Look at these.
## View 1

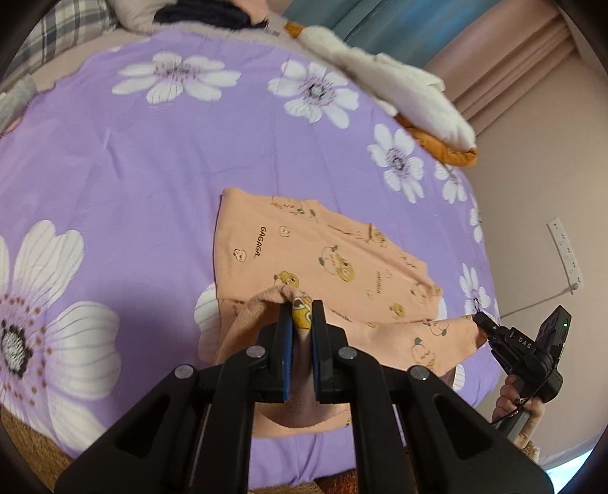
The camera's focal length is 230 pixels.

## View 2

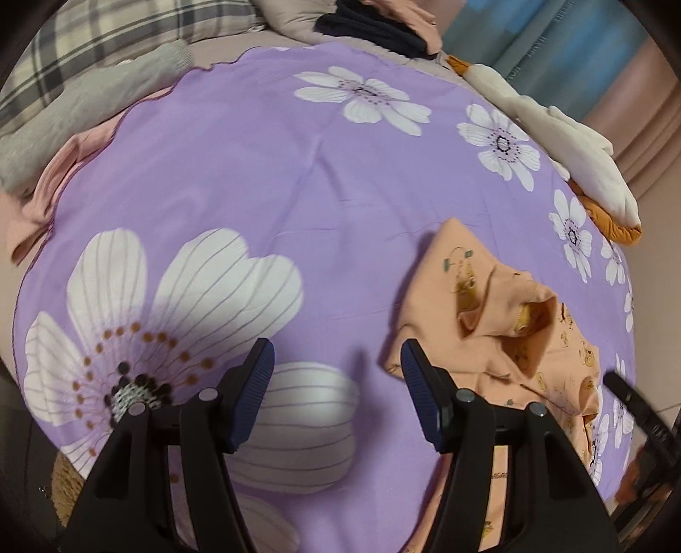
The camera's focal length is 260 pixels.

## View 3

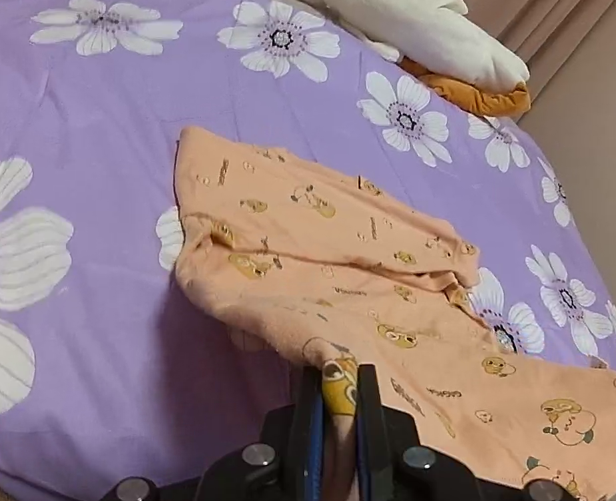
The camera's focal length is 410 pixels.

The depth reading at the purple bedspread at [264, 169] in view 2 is 198 millimetres.
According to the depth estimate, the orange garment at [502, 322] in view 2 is 167 millimetres from the camera.
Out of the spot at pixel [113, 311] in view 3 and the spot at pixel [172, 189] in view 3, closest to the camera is the spot at pixel [113, 311] in view 3.
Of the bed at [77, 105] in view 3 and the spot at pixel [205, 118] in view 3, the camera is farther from the spot at pixel [205, 118] in view 3.
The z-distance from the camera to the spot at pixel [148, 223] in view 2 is 139 millimetres.
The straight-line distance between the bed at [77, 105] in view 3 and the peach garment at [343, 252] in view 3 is 312 millimetres.
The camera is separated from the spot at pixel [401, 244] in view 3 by 439 millimetres.
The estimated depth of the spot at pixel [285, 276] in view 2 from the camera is 162 millimetres.
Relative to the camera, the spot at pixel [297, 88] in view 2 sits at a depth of 291 millimetres.
